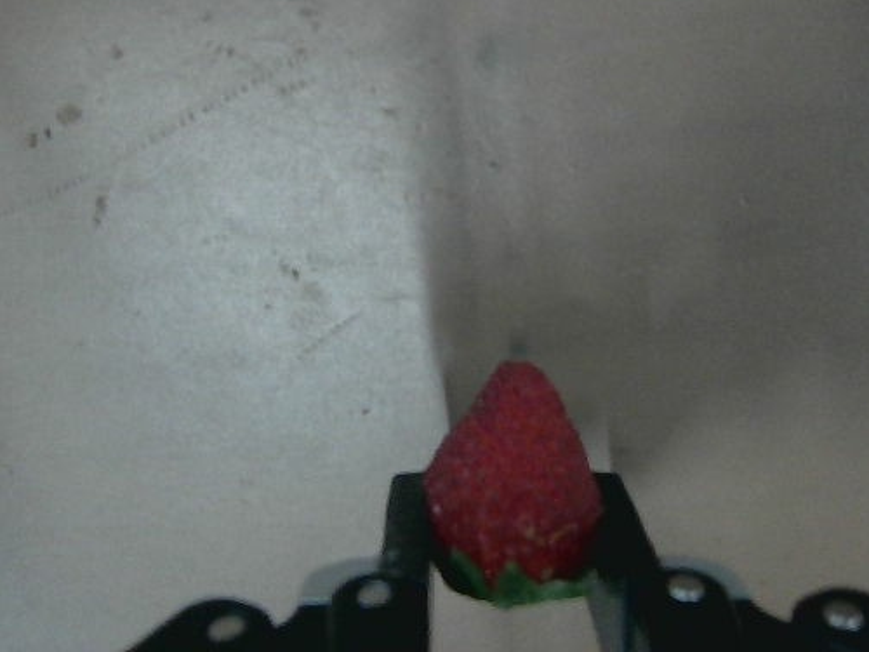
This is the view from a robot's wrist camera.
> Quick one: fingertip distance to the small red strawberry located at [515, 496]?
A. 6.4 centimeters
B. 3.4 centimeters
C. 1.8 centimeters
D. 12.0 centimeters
B.
